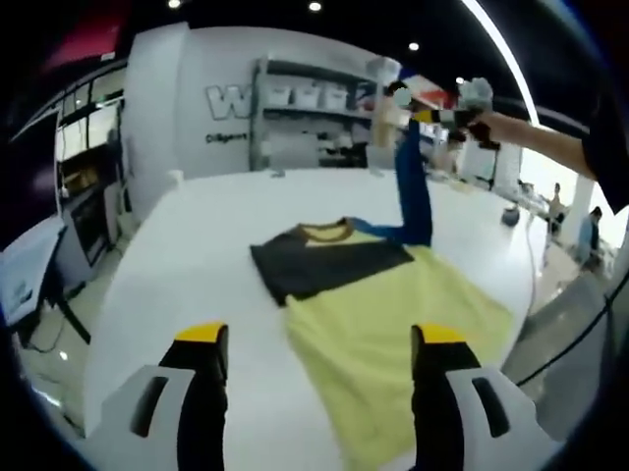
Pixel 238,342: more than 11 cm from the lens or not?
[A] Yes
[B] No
A
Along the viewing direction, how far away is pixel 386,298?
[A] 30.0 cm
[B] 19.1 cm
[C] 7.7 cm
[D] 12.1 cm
A
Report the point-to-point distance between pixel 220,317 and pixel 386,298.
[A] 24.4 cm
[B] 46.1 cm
A
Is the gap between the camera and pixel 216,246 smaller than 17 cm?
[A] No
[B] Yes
A
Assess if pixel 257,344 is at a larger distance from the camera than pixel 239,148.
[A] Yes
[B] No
B
